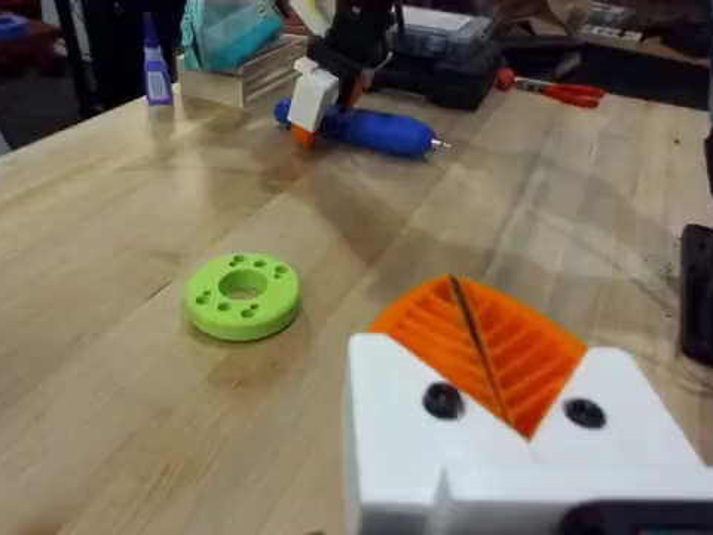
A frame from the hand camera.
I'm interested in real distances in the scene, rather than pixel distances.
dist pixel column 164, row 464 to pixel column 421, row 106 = 25.2 inches
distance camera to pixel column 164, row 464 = 12.2 inches
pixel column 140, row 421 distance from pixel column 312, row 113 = 15.6 inches
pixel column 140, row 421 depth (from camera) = 13.1 inches
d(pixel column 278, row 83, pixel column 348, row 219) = 15.2 inches
